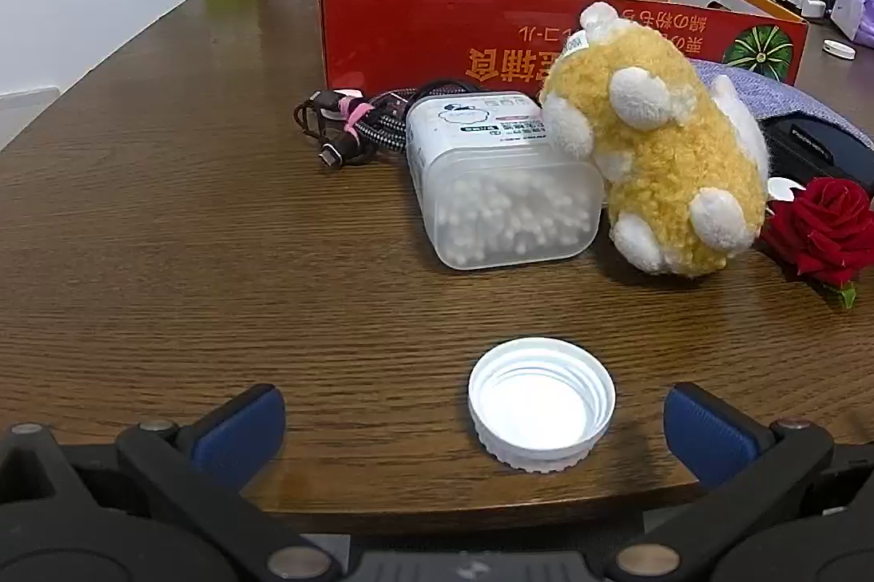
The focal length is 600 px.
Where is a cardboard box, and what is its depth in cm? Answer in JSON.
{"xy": [490, 18], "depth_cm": 33.4}
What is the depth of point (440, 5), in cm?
32.6
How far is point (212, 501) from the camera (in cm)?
7.0
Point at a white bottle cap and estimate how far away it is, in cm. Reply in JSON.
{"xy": [540, 397], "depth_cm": 16.9}
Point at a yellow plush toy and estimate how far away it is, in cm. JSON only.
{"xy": [677, 152], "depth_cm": 19.6}
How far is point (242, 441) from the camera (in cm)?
11.6
